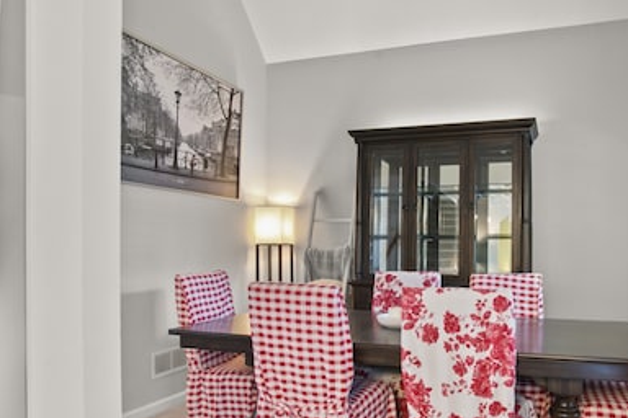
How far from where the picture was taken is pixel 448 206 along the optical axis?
367 centimetres

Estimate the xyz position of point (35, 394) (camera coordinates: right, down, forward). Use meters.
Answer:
(-0.72, 0.50, 1.43)

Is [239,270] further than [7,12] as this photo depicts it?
Yes

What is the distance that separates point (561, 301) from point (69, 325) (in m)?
3.32

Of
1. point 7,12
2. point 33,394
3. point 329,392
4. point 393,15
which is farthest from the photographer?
point 393,15

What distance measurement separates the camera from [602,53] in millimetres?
3582

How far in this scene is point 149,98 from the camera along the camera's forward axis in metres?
3.55

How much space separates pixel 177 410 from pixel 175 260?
1025 millimetres

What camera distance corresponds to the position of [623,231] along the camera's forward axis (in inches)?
134

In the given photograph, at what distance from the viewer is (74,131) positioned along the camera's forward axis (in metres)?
1.45

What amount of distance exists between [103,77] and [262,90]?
11.3 feet

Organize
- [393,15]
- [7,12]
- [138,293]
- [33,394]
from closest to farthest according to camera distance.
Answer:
[33,394] < [7,12] < [138,293] < [393,15]

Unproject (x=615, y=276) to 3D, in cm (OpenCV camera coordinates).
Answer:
(222, 49, 342)

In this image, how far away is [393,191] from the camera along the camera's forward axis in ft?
12.8

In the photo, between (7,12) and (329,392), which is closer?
(329,392)

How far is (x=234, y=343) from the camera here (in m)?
2.43

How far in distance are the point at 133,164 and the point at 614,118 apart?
3351 mm

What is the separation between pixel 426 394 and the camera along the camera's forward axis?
6.24 ft

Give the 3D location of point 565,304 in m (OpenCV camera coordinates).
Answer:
(1.90, 0.72, 3.56)

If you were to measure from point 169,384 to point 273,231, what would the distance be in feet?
4.81

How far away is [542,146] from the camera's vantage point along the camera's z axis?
373 cm

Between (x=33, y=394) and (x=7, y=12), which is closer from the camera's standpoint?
(x=33, y=394)

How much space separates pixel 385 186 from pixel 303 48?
1.59 metres
